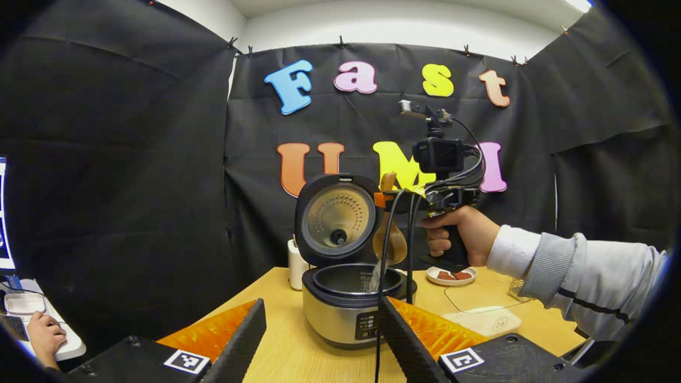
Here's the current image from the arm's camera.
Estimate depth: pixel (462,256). 311mm
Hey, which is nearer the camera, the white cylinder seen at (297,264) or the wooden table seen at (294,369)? The wooden table
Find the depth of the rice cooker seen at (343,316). 374mm
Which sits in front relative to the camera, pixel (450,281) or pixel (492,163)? Pixel (450,281)
